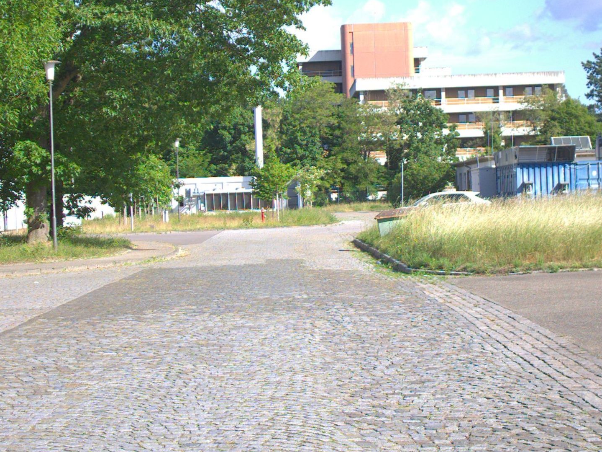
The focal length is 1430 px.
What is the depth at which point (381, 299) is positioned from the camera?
2196cm

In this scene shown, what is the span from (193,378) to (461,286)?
44.1 feet

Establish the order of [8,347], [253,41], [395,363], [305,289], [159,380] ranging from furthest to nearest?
[253,41] > [305,289] > [8,347] > [395,363] > [159,380]

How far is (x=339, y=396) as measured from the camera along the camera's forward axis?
11.2m

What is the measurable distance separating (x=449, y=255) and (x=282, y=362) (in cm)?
1651

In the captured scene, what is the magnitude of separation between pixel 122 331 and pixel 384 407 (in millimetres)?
6465

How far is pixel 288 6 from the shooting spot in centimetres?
4268

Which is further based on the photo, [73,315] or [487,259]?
[487,259]

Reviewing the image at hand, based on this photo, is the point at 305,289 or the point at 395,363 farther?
the point at 305,289

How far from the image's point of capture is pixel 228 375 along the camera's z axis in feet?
41.0

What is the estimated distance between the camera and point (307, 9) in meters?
39.8

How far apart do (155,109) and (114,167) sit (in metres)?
5.94

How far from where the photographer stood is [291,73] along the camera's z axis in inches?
1716

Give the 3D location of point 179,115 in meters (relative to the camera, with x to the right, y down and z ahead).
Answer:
(-3.69, -3.32, 43.34)

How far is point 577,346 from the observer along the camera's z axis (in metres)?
14.6

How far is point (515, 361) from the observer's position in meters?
13.5

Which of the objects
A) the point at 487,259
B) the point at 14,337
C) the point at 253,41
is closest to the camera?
the point at 14,337

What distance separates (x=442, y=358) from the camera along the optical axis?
13619 mm

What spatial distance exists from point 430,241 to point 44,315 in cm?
1560

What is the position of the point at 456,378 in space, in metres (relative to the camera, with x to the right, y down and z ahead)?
(1.32, 1.28, 12.17)

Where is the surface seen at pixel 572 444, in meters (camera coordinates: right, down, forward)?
(1.69, 1.34, 8.94)

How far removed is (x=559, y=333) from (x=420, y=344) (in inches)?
75.3

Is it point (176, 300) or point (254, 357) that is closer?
point (254, 357)
